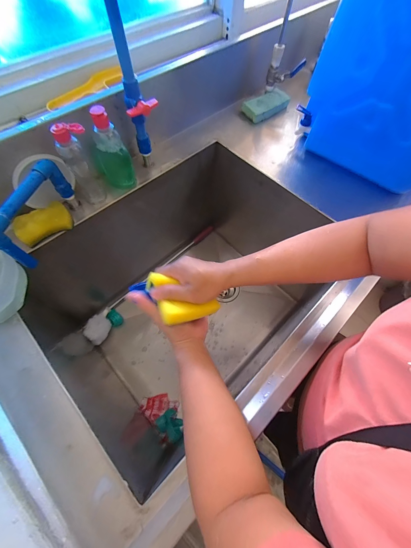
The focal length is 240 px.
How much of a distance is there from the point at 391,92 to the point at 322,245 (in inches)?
14.06

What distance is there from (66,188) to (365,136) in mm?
639

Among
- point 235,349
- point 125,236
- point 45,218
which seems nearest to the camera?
point 45,218

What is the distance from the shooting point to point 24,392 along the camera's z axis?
35.4cm

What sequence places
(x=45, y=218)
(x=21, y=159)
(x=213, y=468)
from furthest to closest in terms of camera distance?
1. (x=45, y=218)
2. (x=21, y=159)
3. (x=213, y=468)

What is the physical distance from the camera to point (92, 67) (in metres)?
0.485

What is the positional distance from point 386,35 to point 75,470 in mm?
813

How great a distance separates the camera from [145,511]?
0.296 metres

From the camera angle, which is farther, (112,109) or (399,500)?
(112,109)

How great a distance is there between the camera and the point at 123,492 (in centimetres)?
30.5

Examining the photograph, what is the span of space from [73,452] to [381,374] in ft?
1.296

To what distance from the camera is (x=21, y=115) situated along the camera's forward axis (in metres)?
0.458

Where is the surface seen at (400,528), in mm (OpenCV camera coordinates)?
(108, 140, 130)

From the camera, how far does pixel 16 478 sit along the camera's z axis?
301mm

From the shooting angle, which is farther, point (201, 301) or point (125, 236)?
point (125, 236)

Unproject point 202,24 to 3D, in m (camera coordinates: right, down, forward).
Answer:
(-0.007, -0.608, 0.573)

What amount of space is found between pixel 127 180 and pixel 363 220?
0.475 metres

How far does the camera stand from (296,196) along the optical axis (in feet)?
1.843

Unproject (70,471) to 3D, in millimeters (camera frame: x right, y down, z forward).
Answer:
(-182, 266, 317)

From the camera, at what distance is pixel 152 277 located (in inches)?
14.32

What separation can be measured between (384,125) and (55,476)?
2.675 feet

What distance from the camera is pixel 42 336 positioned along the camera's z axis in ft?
2.221

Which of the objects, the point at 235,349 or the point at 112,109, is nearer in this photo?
the point at 112,109
